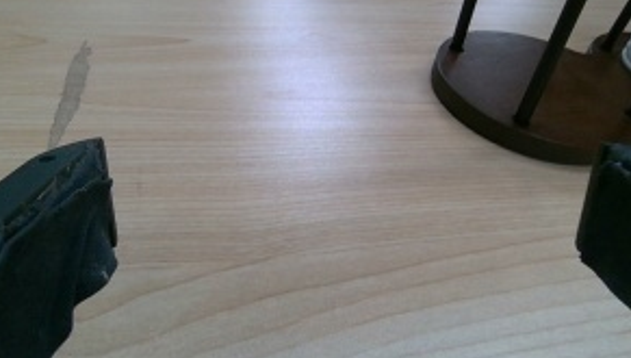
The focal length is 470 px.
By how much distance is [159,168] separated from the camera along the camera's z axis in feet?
0.589

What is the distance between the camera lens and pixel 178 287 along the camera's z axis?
0.474 feet

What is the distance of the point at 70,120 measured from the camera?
0.627ft

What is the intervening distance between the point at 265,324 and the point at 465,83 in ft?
0.512

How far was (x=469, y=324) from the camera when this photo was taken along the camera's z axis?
0.150 meters

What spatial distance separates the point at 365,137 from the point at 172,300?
0.358 ft

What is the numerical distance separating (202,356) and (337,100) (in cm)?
13.6

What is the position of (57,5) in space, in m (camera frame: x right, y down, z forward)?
(-0.150, -0.101, 0.260)

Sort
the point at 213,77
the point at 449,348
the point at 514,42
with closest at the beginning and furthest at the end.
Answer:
the point at 449,348 < the point at 213,77 < the point at 514,42

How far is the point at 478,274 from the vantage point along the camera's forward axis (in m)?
0.164

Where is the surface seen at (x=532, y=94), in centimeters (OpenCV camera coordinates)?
(9.3, -3.7, 20.4)

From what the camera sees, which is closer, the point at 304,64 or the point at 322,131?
the point at 322,131

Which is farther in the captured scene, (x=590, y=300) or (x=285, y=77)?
(x=285, y=77)

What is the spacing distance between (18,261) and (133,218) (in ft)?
0.337

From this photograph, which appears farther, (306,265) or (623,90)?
(623,90)

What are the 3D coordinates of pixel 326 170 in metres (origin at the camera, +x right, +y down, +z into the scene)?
(0.004, -0.004, 0.191)

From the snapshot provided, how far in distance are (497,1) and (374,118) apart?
0.201m

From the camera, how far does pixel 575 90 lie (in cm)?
24.1

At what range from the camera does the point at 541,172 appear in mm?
209

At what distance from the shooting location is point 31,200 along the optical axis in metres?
0.065

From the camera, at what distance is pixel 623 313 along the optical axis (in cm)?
16.1

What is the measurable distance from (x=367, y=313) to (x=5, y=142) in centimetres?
15.0

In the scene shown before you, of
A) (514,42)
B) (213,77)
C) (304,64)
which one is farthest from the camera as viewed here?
(514,42)
